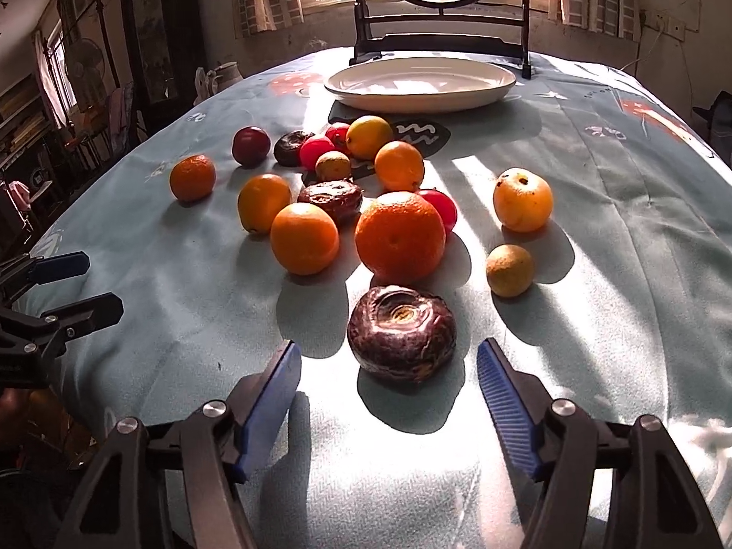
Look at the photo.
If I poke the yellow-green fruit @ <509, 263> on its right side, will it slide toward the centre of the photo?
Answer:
yes
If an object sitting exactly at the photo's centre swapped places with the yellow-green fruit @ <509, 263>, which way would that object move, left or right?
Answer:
right
